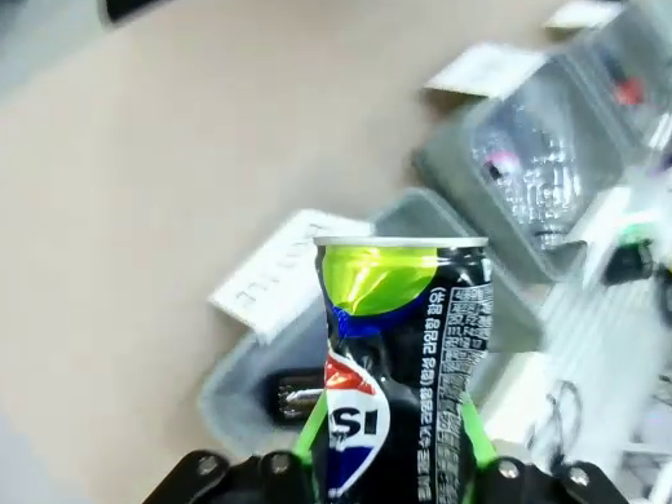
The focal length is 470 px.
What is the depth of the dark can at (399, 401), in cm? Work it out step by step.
Physical size ≈ 3.8 cm
Edge pixels: (326, 401), (466, 402)
Size in pixels = sqrt((466 - 326)^2 + (402 - 401)^2) = 140 px
Depth = focal length * physical size / size in pixels = 470 * 3.8 / 140 = 12.8 cm
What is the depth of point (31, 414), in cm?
32.3
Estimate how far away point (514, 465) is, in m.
0.103
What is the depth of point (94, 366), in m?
0.362
